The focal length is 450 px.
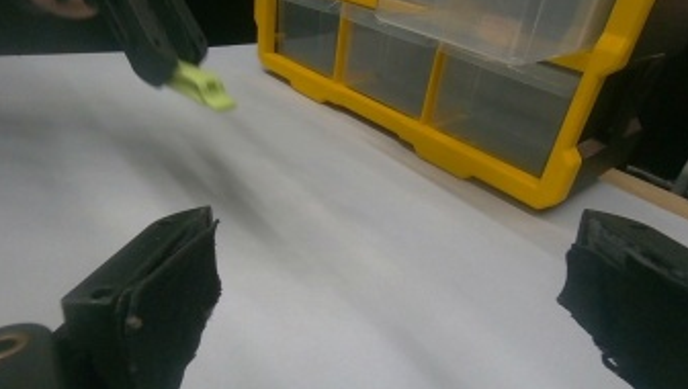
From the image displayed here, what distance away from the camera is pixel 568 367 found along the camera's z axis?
215 mm

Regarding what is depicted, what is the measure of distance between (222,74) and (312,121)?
0.523 ft

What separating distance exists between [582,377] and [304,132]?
29.9cm

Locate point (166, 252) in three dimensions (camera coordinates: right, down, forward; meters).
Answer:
(-0.030, 0.010, 0.075)

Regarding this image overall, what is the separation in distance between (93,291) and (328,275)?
0.638 ft

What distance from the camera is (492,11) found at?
0.238m

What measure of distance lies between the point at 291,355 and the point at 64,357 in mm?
151

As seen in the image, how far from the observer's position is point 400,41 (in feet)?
1.307

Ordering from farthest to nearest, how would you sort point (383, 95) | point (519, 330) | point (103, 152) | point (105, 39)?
point (105, 39), point (383, 95), point (103, 152), point (519, 330)

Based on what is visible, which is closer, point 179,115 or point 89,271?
point 89,271

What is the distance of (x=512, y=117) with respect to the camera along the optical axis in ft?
1.116

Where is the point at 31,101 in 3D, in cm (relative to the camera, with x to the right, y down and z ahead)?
(-28.5, -8.5, 40.7)

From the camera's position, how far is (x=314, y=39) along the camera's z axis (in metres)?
0.489

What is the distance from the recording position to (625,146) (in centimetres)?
38.8

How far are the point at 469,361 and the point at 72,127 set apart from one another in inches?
14.04

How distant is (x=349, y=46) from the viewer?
1.475ft

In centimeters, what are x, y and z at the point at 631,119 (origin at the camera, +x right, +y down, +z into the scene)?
(23.8, -6.2, 36.6)

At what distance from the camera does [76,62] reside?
51.4 cm

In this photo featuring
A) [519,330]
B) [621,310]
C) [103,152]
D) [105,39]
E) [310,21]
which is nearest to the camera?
[621,310]

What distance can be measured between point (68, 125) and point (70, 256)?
0.600 ft

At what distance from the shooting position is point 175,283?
0.075 m

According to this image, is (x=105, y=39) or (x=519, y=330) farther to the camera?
(x=105, y=39)

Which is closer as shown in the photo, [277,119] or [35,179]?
[35,179]
